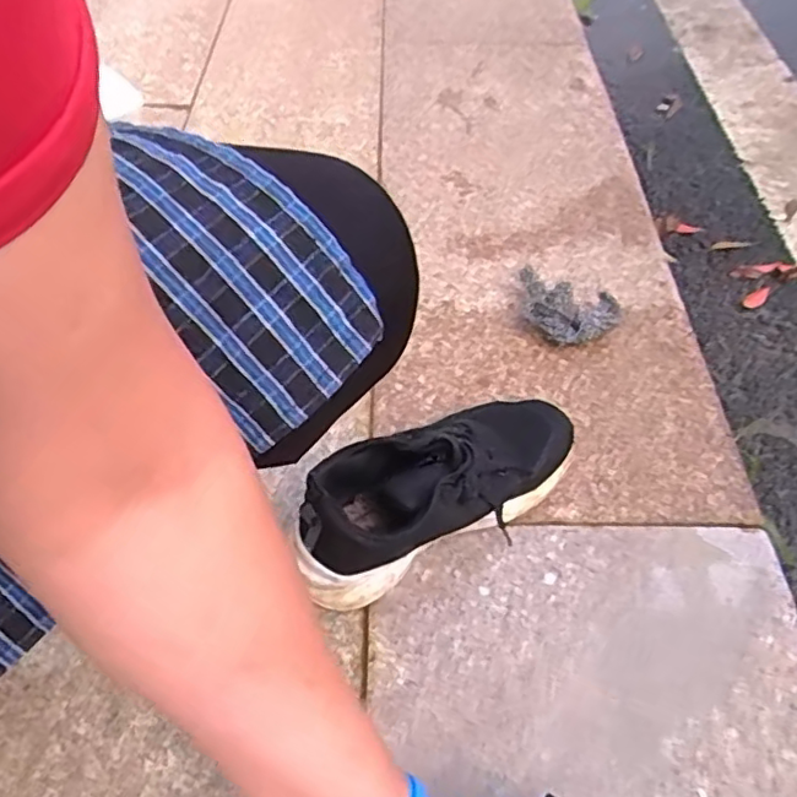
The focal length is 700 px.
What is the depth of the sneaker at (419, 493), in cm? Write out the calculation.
Edges: (297, 557), (572, 423)
Physical size parallel to the image plane ≈ 22.7 cm
Apparent size = √((572 − 297)² + (557 − 423)²) = 306 px
Distance = focal length × physical size ÷ apparent size = 700 × 22.7 ÷ 306 = 51.9 cm
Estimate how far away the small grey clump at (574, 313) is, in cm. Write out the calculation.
Edges: (517, 285), (619, 319)
Physical size parallel to the image plane ≈ 10.4 cm
Apparent size = √((619 − 517)² + (319 − 285)²) = 108 px
Distance = focal length × physical size ÷ apparent size = 700 × 10.4 ÷ 108 = 67.4 cm
